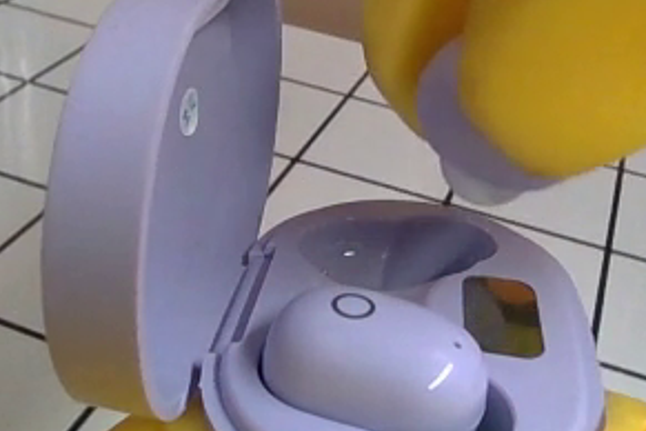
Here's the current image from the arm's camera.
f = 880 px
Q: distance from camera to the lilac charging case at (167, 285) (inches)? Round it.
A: The camera is 3 in from the lilac charging case at (167, 285).
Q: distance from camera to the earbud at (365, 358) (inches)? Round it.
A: The camera is 3 in from the earbud at (365, 358).
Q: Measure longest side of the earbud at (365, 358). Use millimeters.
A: around 20 mm
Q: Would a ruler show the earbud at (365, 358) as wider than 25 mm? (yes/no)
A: No
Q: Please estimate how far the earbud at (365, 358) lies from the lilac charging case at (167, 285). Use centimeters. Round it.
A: Somewhere around 2 cm.
